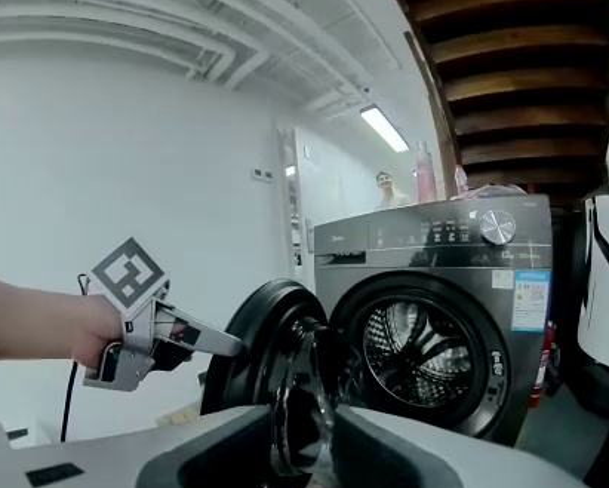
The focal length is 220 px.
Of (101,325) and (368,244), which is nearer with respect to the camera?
(101,325)

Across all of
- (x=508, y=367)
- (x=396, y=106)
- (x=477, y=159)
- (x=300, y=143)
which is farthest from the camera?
(x=396, y=106)

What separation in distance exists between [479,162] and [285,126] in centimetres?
171.2

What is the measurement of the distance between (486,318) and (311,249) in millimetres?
1731

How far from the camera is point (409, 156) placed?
361.6 cm

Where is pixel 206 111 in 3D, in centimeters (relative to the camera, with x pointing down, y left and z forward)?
(-101.3, 71.2, 156.1)

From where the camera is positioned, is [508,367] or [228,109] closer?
[508,367]

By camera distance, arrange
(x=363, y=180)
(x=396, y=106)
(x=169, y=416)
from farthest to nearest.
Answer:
(x=363, y=180), (x=396, y=106), (x=169, y=416)

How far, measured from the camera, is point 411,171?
406.1 cm

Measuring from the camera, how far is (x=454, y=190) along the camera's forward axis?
5.924ft

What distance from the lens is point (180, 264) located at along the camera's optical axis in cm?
132.1

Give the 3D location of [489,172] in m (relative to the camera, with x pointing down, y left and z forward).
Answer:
(-0.690, -1.563, 1.629)

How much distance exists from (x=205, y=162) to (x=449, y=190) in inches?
78.59

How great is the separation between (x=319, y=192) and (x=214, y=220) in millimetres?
1119

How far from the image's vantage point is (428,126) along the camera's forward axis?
2724 mm

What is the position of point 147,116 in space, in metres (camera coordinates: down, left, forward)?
(-0.878, 0.995, 1.254)

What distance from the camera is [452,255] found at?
396 millimetres

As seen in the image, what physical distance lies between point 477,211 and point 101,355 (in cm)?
59.6

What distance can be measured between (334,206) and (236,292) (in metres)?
1.446

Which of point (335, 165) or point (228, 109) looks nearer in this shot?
point (228, 109)

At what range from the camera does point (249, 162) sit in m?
1.801

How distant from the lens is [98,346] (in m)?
0.155

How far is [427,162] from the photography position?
56.6 centimetres
